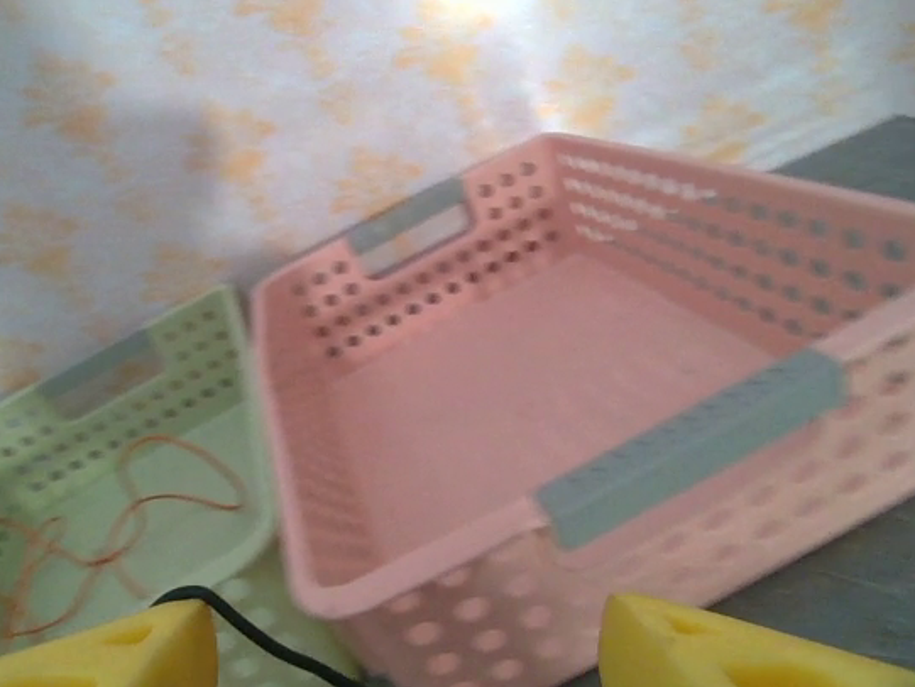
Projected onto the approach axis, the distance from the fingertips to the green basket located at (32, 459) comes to 0.306m.
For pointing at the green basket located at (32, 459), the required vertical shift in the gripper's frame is down.
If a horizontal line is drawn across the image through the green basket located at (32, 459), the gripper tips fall below it.
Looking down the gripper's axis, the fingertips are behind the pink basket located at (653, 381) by 0.203m.
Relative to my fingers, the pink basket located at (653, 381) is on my right.
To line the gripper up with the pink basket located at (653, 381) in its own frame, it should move 0.115m right and 0.062m down.
